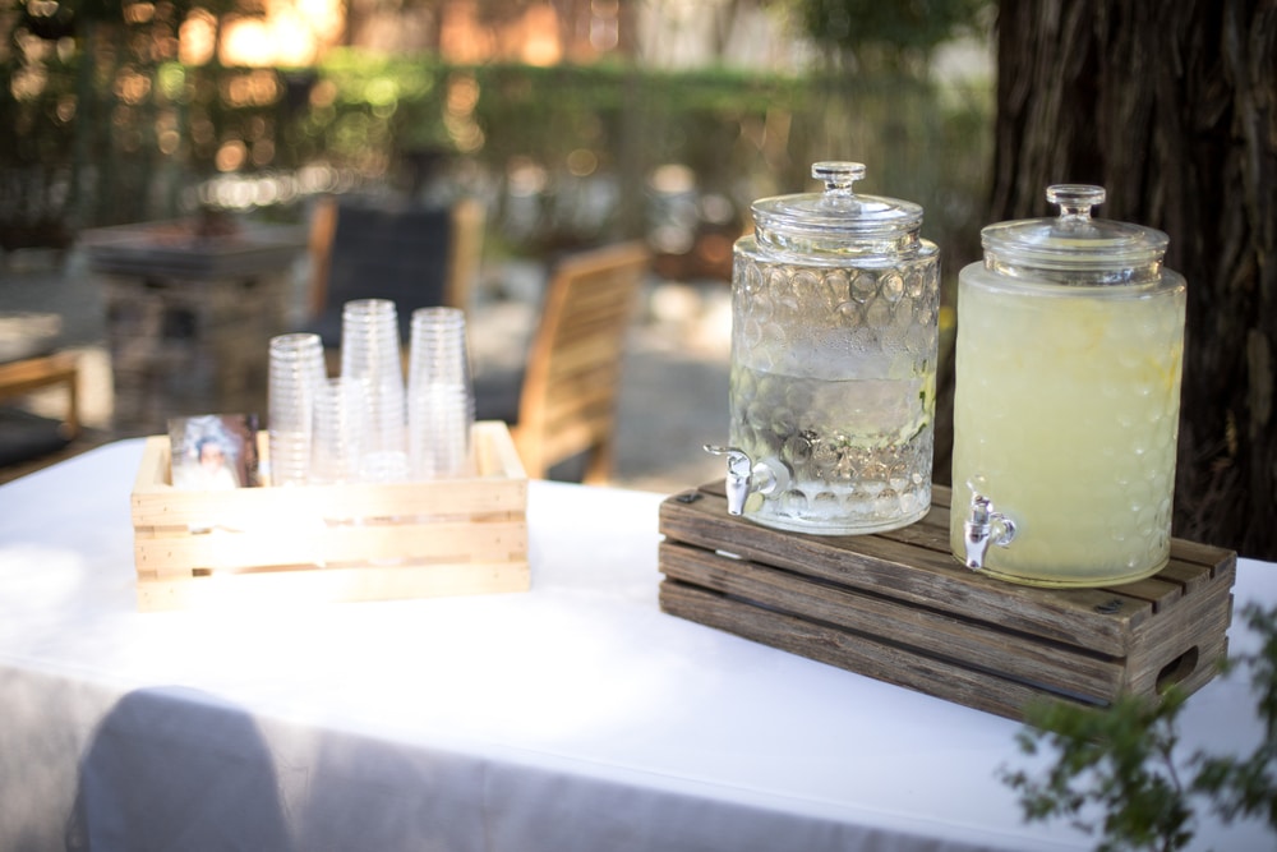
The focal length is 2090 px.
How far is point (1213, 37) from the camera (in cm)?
231.0
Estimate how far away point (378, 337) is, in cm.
214.2
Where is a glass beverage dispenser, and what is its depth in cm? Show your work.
Pixel: (1065, 400)
Edges: (1057, 584), (1077, 185)
Size in the image = sqrt((1077 - 1057)**2 + (584 - 185)**2) = 400 px
True size ~ 33.9 cm
Depth = focal length * true size / size in the image = 2090 * 33.9 / 400 = 177.1 cm
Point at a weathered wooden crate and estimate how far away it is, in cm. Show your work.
Pixel: (945, 611)
Edges: (664, 570), (1226, 652)
Size in the image = sqrt((1226 - 664)**2 + (652 - 570)**2) = 568 px
True size ~ 50.1 cm
Depth = focal length * true size / size in the image = 2090 * 50.1 / 568 = 184.3 cm
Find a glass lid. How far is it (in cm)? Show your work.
Pixel: (1075, 244)
Edges: (981, 238), (1165, 249)
Size in the image = sqrt((1165 - 981)**2 + (249 - 238)**2) = 184 px
True size ~ 15.5 cm
Depth = focal length * true size / size in the image = 2090 * 15.5 / 184 = 176.1 cm
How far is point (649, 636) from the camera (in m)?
1.98
